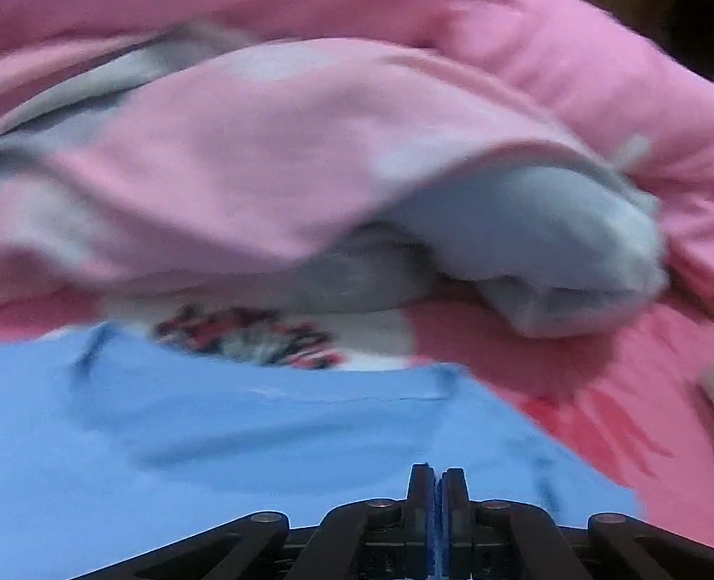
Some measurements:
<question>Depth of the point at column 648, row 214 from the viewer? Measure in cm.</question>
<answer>approx. 26.8 cm</answer>
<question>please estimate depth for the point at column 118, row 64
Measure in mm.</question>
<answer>approx. 252 mm</answer>
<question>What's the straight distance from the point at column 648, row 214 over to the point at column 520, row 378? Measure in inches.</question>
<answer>approx. 5.3 in</answer>
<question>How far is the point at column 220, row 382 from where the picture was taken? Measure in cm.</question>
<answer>approx. 25.6 cm</answer>
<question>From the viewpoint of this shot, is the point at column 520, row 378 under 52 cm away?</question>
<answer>yes</answer>
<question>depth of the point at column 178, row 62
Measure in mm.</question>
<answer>approx. 267 mm</answer>
